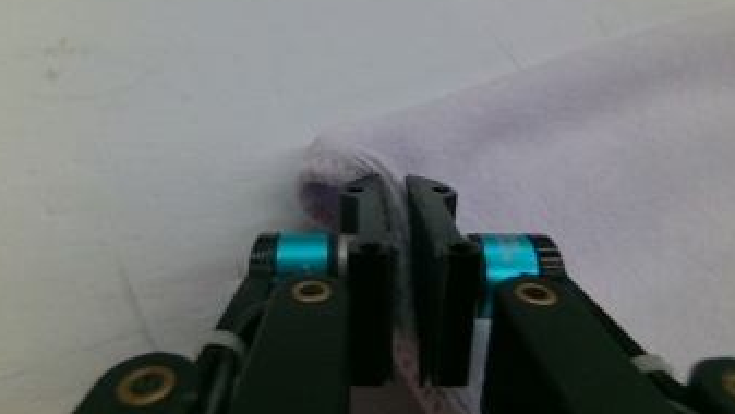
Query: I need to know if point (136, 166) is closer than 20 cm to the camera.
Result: Yes.
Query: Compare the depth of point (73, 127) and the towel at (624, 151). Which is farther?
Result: The towel at (624, 151).
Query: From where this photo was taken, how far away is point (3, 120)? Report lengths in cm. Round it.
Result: 10 cm.
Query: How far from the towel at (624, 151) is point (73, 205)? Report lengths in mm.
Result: 166 mm.
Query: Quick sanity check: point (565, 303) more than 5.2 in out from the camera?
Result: No.
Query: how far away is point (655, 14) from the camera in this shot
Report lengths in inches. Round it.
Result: 9 in.
